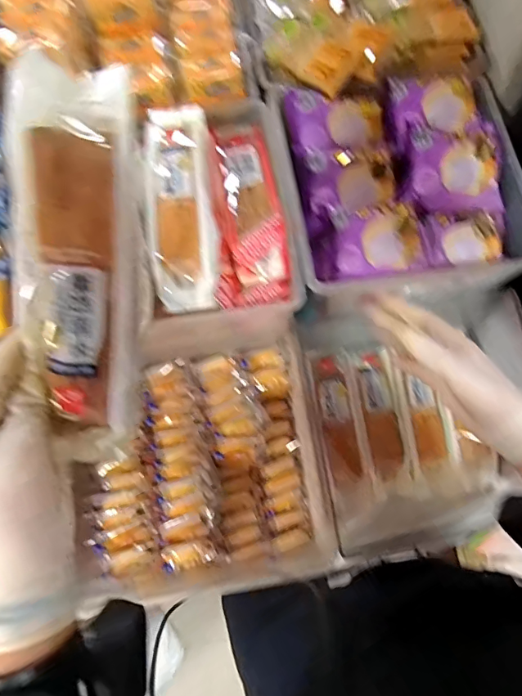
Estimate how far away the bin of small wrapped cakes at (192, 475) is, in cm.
60.3
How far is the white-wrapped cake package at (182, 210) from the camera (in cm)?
53.8
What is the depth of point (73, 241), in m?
0.260
